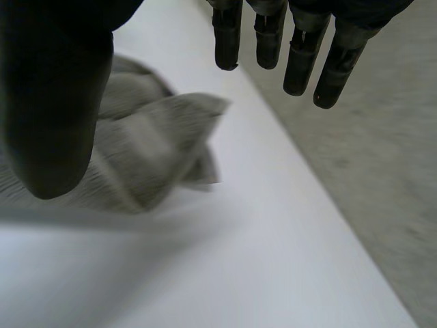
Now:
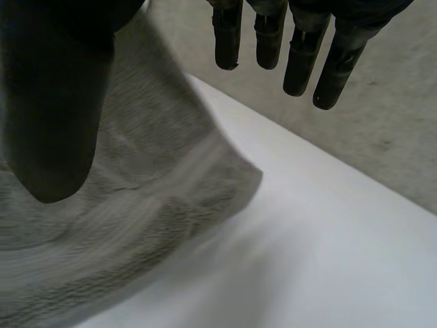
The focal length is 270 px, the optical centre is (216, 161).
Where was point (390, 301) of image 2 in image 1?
[282, 265]
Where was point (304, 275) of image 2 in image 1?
[234, 227]
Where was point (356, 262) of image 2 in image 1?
[273, 234]
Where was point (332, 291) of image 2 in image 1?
[247, 244]
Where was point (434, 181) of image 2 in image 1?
[361, 204]
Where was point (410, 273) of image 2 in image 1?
[306, 255]
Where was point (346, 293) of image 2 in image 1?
[256, 249]
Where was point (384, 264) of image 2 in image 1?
[292, 243]
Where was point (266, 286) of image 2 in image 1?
[204, 224]
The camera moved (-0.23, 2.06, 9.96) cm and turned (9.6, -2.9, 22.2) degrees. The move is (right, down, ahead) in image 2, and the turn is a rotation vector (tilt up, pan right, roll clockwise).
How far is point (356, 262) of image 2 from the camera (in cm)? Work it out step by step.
Same point in image 1: (273, 234)
Lens distortion: small
Without the rotation = (273, 234) rotated by (-9.6, 2.9, -22.2) degrees = (325, 253)
Disparity in x = 325 − 356 = -31 px
Pixels from centre = 325 − 216 = 109 px
Depth = (focal length × move right − pixels from centre × move ahead) / disparity = (270 × (-0.23) − 109 × 9.96) / (-31) = (-62.1 − 1085.64) / (-31) = -1147.74 / (-31) = 37.0 cm
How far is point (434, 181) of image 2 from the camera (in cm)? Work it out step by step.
Same point in image 1: (361, 204)
Lens distortion: small
Without the rotation = (361, 204) rotated by (-9.6, 2.9, -22.2) degrees = (397, 188)
Disparity in x = 397 − 434 = -37 px
Pixels from centre = 397 − 216 = 181 px
Depth = (focal length × move right − pixels from centre × move ahead) / disparity = (270 × (-0.23) − 181 × 9.96) / (-37) = (-62.1 − 1802.76) / (-37) = -1864.86 / (-37) = 50.4 cm
